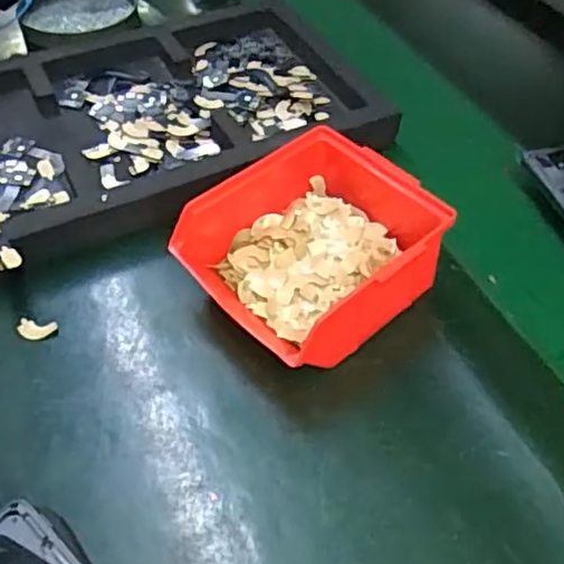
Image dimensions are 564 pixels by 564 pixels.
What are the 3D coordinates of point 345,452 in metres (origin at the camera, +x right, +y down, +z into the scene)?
(0.035, 0.092, 0.362)

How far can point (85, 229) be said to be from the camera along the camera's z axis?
0.442 m

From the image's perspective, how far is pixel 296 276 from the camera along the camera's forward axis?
16.34 inches

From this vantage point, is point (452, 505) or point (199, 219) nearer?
point (452, 505)

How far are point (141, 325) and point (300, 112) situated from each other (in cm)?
23.3

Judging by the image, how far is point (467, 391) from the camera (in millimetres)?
383

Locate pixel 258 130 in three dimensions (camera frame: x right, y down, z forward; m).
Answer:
(-0.019, -0.123, 0.528)

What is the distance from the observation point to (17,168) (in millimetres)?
497

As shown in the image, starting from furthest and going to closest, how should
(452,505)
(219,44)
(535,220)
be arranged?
(219,44)
(535,220)
(452,505)

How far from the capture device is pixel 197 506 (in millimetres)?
343

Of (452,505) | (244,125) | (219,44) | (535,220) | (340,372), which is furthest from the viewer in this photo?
(219,44)

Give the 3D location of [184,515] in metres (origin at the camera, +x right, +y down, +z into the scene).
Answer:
(-0.048, 0.116, 0.341)

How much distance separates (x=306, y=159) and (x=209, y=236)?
84 mm

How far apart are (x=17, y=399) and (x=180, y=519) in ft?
0.405

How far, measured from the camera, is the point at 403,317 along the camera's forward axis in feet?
1.373

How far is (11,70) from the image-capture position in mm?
558

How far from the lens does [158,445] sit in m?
0.364

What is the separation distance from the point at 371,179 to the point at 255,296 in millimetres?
115

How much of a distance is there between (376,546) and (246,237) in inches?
8.18

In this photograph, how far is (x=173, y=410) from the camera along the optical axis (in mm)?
378

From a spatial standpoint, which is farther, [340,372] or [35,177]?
[35,177]

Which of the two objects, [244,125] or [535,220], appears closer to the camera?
[535,220]

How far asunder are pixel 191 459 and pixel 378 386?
0.113 m
